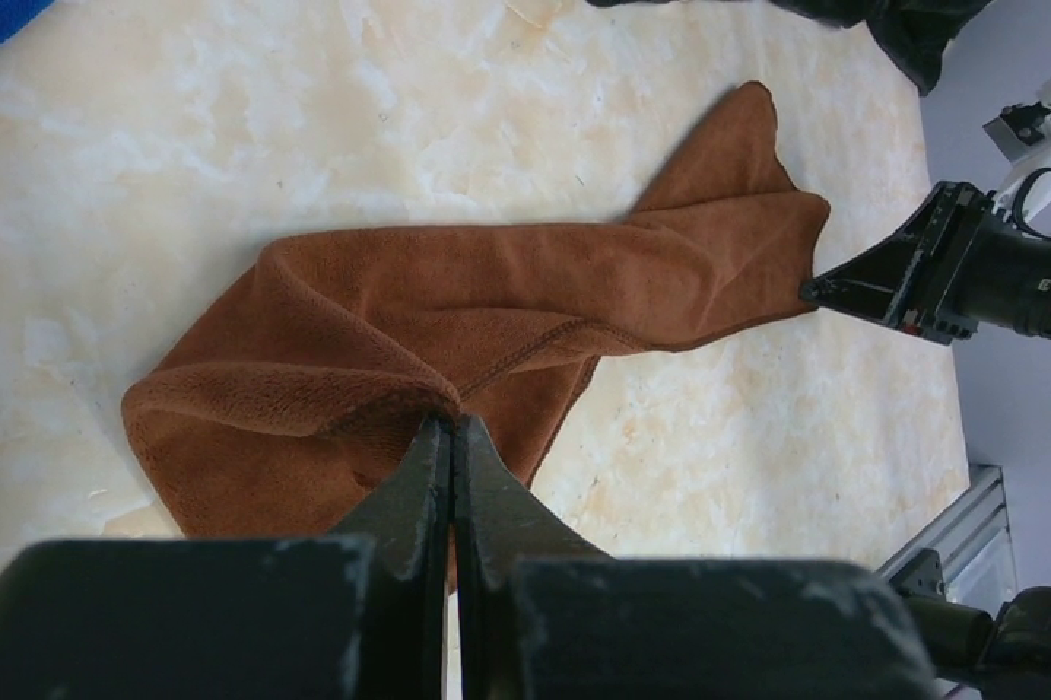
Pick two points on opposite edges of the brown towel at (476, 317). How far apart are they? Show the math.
Real span ≈ 13.4 cm
Endpoints: (446, 226), (531, 478)
Apparent span = sqrt((531 - 446)^2 + (478 - 226)^2) = 266 px
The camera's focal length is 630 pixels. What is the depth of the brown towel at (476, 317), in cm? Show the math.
Depth = focal length * real span / apparent span = 630 * 13.4 / 266 = 31.7 cm
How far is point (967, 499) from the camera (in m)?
0.676
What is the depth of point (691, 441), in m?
0.415
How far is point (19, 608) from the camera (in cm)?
3.2
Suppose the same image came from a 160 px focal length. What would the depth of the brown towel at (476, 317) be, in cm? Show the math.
Depth = focal length * real span / apparent span = 160 * 13.4 / 266 = 8.1 cm
